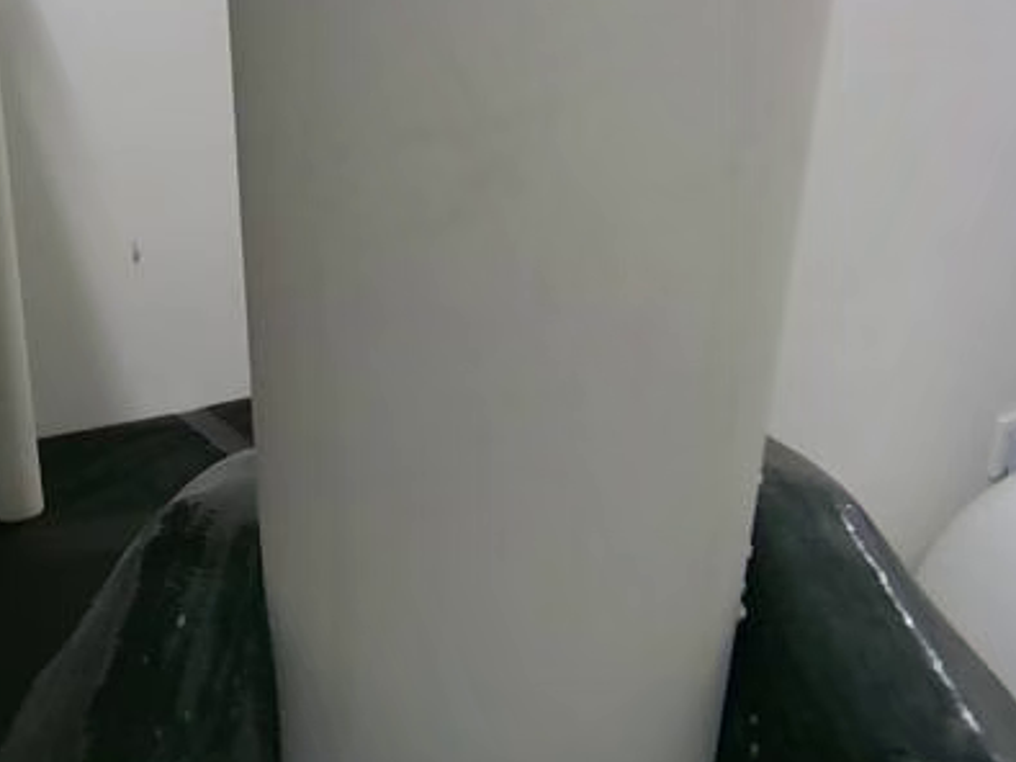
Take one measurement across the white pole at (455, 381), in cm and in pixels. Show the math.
Actual size ≈ 3.0 cm
Edge pixels: (255, 381), (770, 381)
Size in pixels = 770 - 255 = 515 px
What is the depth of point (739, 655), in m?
0.065
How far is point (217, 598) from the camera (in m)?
0.063
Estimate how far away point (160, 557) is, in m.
0.067
